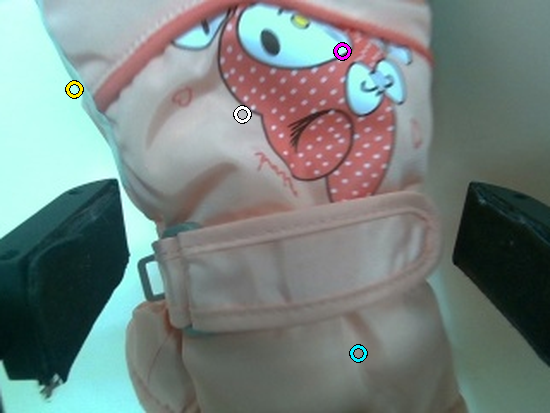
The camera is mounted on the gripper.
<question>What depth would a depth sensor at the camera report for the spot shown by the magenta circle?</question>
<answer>8.2 cm</answer>
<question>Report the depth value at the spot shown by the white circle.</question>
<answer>8.0 cm</answer>
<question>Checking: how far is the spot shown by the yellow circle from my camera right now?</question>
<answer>16.4 cm</answer>
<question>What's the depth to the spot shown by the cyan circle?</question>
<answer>7.4 cm</answer>
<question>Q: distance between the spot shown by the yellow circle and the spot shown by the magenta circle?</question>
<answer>13.4 cm</answer>
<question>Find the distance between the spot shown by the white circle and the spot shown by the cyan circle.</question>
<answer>5.5 cm</answer>
